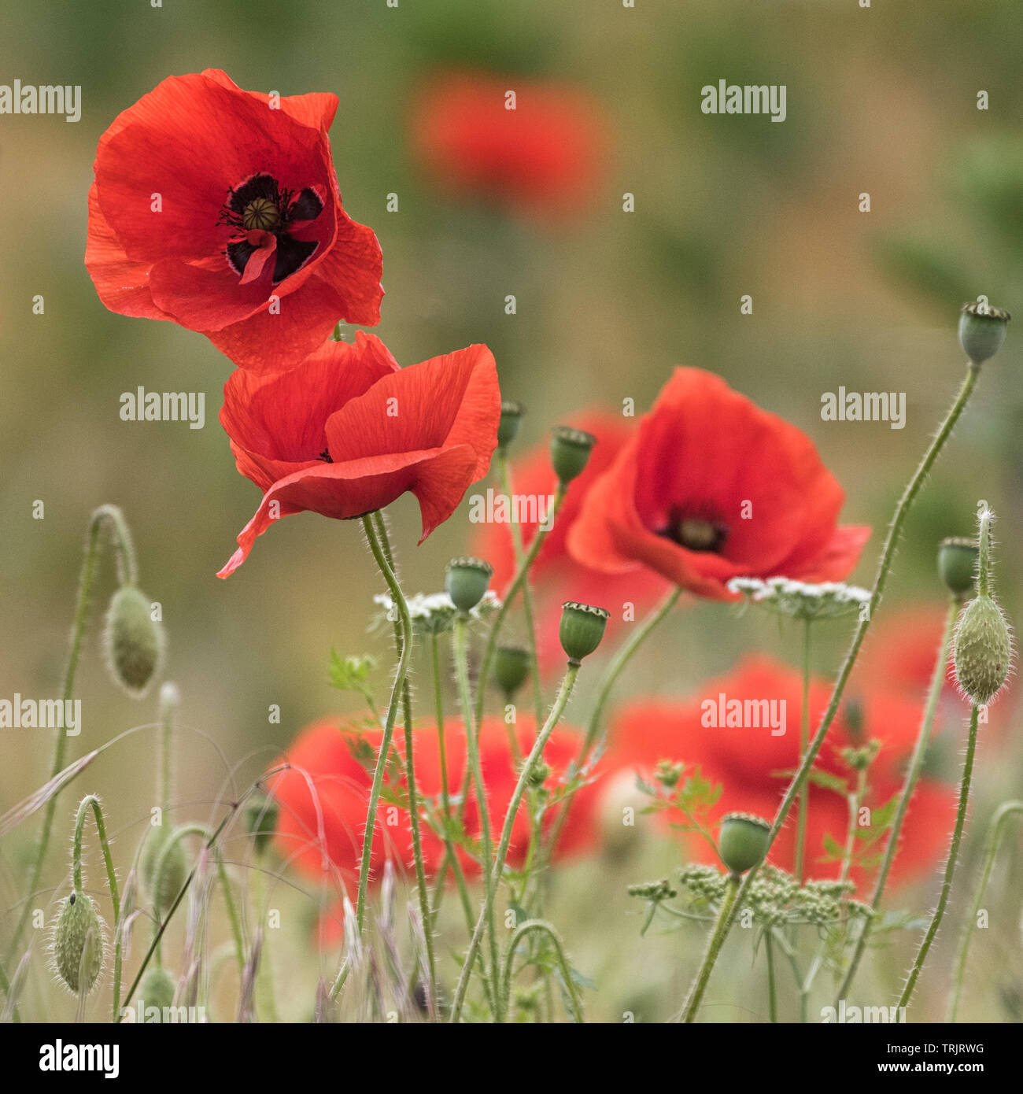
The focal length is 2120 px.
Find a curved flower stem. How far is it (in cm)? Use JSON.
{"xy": [862, 626], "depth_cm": 41.9}
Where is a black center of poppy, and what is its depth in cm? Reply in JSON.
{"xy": [271, 221], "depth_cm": 43.7}
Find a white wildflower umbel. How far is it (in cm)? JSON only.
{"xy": [802, 597], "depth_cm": 47.7}
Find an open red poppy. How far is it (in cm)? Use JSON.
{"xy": [717, 496], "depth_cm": 53.2}
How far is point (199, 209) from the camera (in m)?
0.43
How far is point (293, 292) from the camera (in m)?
0.41
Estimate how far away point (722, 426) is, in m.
0.53
